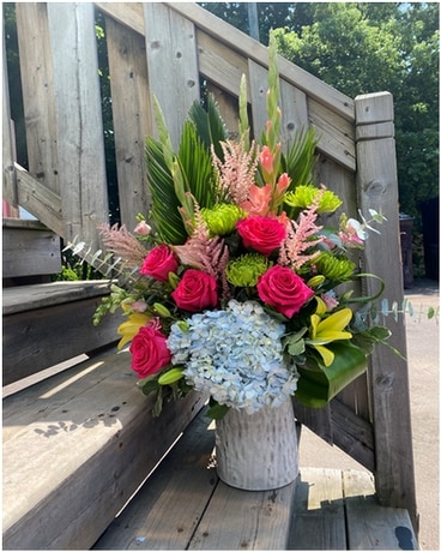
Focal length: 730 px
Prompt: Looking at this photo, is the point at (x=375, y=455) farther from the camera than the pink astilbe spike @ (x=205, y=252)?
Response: yes

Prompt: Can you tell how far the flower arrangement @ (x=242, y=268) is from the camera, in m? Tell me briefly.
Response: Approximately 1.16 m.

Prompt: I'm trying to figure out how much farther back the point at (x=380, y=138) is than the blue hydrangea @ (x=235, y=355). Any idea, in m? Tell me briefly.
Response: 0.25 m.

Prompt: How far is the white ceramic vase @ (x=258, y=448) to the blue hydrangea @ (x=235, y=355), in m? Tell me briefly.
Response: Somewhere around 0.21 m.

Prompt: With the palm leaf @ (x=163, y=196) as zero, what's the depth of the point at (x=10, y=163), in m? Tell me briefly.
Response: Around 0.41 m, I think.

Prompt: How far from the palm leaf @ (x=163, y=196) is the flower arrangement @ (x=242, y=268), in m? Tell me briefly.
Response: About 0.21 m, straight-line.

